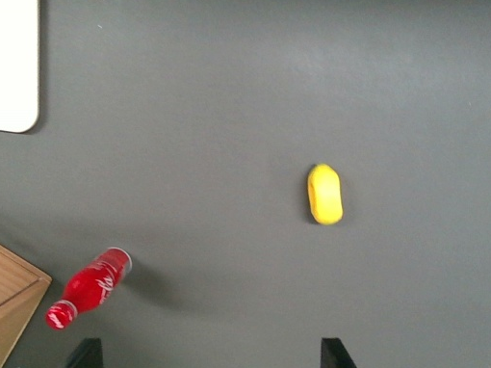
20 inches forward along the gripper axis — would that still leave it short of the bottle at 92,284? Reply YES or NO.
NO.

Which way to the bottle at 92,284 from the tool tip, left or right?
Left.

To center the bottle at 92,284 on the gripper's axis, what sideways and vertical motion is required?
Left: 6.7 inches and down: 2.9 inches.

